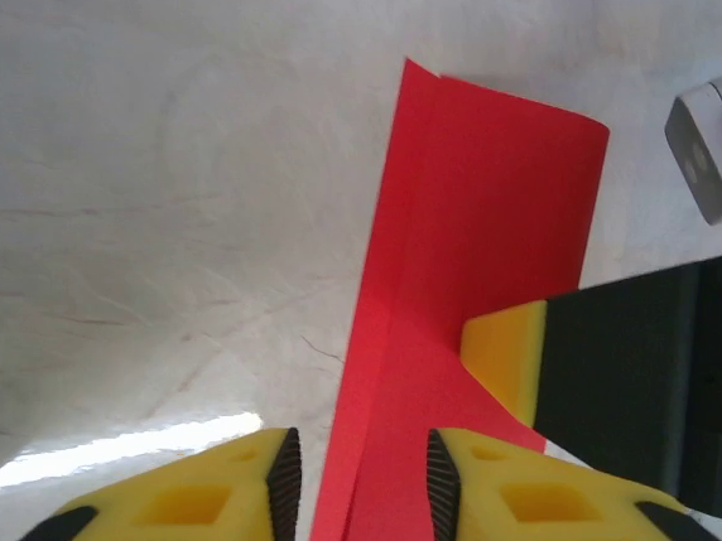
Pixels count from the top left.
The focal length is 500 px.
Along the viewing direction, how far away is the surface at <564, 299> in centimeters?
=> Estimated at 13.4 cm.
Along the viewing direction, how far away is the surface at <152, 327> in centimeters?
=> Estimated at 11.0 cm.
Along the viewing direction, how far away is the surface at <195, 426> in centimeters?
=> Estimated at 12.2 cm.
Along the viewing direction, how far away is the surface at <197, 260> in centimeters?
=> Estimated at 11.5 cm.
